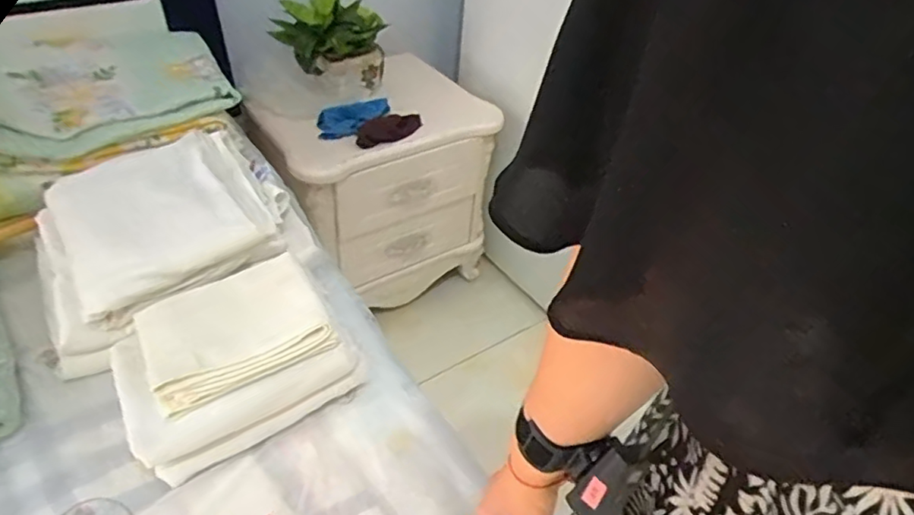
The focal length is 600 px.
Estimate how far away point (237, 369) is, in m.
0.606
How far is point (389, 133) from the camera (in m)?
1.141
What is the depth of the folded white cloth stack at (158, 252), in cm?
76.2
